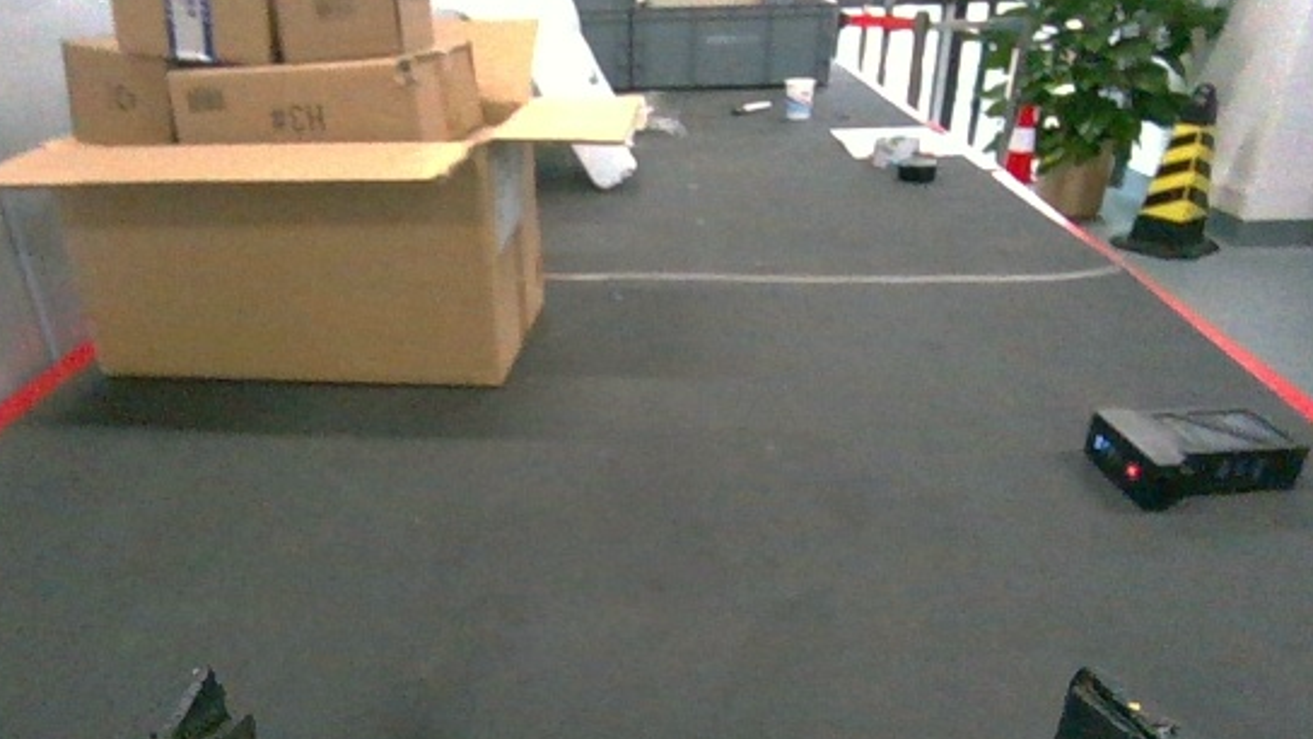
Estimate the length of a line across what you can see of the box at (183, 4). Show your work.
Real size: about 15.3 cm
Edge pixels: (112, 4), (269, 4)
Size in pixels = 269 - 112 = 157 px
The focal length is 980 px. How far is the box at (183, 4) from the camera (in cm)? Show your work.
Depth = focal length * real size / size in pixels = 980 * 15.3 / 157 = 95.5 cm
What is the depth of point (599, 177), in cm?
177.9
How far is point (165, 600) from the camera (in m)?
0.726
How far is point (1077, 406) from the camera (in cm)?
94.6
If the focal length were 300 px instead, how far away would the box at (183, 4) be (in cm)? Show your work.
Depth = focal length * real size / size in pixels = 300 * 15.3 / 157 = 29.2 cm
